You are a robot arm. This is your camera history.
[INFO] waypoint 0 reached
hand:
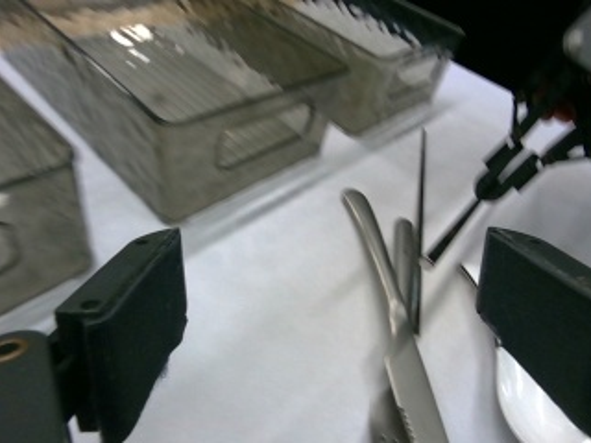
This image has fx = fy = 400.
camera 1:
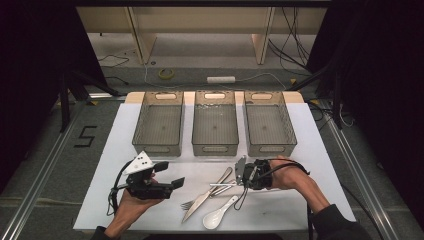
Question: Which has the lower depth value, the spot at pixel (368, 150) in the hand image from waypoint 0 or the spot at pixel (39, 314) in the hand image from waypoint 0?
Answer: The spot at pixel (39, 314) in the hand image from waypoint 0.

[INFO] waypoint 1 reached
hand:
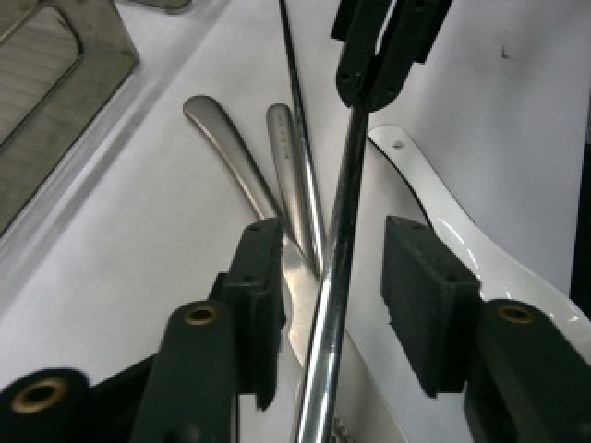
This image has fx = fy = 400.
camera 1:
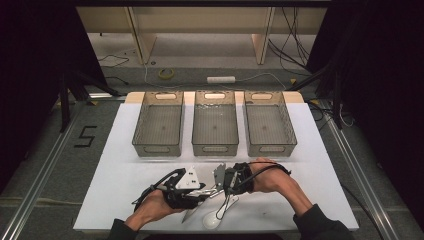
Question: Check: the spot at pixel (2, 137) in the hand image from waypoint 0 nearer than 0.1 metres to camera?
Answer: Nope.

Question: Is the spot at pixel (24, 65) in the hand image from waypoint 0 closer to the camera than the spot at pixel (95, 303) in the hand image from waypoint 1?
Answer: Nope.

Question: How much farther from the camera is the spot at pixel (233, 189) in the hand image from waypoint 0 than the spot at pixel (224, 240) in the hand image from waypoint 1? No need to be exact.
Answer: 0.09 metres.

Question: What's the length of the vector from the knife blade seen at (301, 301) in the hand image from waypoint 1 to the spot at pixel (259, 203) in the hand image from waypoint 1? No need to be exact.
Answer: 0.05 metres.

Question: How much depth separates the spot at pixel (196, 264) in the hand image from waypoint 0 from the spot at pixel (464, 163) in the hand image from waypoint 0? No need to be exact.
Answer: 0.14 metres.

